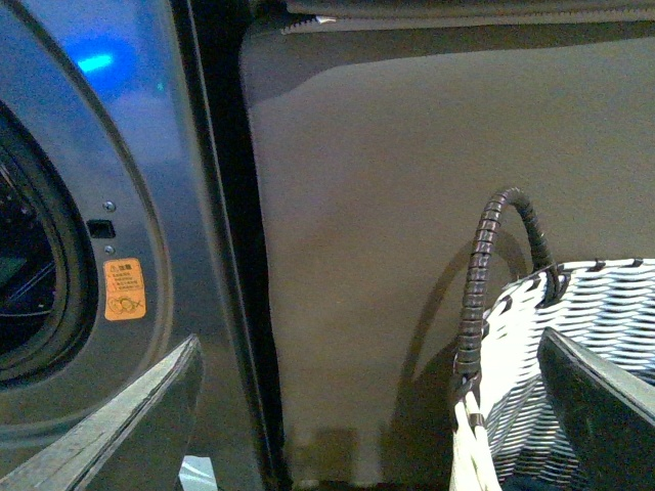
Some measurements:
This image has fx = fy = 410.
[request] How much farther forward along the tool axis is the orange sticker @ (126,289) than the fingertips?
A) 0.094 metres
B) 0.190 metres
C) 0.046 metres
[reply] B
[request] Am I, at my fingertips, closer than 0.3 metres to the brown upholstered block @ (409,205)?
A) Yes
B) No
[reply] A
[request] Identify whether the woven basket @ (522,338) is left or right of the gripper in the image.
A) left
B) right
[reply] B
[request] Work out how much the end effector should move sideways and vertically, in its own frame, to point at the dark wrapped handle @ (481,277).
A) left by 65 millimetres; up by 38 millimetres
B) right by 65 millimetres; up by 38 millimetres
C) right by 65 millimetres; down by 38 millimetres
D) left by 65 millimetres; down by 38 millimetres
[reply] C
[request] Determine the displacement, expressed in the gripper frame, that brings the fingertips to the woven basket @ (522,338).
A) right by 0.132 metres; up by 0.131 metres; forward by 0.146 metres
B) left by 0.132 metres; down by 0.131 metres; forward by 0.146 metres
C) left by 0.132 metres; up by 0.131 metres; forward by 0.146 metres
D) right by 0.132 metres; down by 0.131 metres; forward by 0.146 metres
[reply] D
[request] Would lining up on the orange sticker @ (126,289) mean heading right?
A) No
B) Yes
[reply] A
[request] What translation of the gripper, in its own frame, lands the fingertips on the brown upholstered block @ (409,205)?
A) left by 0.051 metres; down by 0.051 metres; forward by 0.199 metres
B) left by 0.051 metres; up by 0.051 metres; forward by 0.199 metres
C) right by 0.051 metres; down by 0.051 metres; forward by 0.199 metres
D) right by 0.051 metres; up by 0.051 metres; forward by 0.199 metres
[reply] C
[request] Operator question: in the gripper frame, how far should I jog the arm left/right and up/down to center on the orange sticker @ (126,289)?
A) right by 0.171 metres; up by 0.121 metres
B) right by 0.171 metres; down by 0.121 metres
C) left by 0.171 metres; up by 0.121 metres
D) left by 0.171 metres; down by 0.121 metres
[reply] D
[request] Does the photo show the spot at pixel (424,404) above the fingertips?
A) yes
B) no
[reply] B
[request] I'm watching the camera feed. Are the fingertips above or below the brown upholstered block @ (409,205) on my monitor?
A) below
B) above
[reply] A
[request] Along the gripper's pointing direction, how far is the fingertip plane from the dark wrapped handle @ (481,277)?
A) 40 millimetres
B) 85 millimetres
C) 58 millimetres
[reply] B
